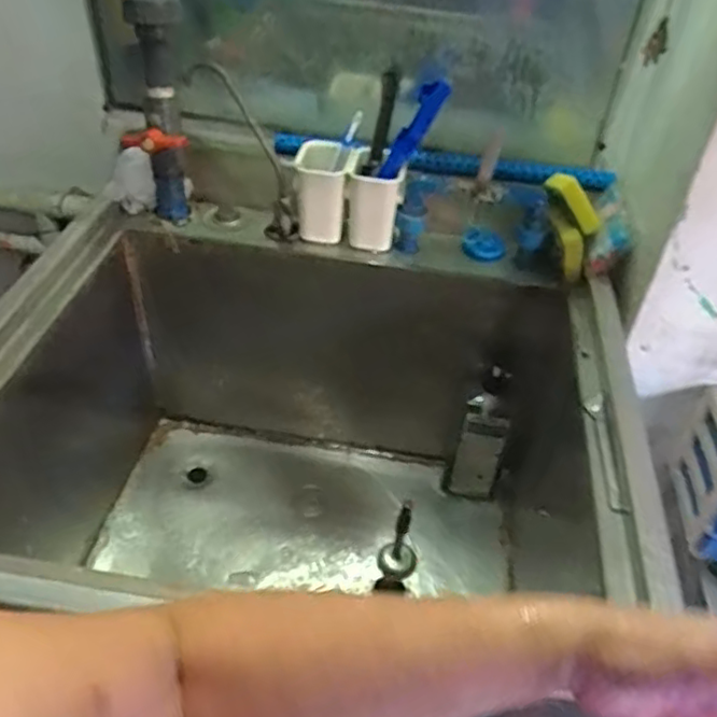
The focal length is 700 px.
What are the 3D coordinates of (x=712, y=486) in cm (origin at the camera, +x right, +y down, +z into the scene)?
(44.2, 16.0, 87.2)

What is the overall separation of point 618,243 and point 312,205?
40.9cm

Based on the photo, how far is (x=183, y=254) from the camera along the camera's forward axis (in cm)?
103.4

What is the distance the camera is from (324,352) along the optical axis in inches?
47.74

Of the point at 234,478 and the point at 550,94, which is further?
the point at 234,478

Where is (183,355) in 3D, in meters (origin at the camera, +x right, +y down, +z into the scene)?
(-0.305, -0.005, 1.215)

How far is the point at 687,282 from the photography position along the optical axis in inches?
32.23

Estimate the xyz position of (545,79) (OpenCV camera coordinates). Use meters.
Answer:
(0.261, -0.390, 0.973)

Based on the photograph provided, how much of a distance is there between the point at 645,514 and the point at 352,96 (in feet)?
2.551

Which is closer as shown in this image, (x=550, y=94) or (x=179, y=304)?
(x=550, y=94)

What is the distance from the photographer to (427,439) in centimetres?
131.2

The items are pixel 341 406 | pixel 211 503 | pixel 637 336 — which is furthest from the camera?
pixel 341 406

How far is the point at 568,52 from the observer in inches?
50.56

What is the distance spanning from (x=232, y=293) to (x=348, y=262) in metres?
0.204

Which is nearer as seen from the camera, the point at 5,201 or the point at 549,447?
the point at 549,447

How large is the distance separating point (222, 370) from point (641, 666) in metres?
1.006

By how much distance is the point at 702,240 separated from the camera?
790mm

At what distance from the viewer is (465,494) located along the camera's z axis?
46.33 inches

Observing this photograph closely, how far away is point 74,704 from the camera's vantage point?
257mm

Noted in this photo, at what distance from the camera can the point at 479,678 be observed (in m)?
0.340

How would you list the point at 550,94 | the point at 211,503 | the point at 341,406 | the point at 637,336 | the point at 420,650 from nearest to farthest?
the point at 420,650 → the point at 637,336 → the point at 550,94 → the point at 211,503 → the point at 341,406

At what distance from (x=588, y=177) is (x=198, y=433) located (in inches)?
30.02

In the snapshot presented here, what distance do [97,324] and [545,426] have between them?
2.107 ft
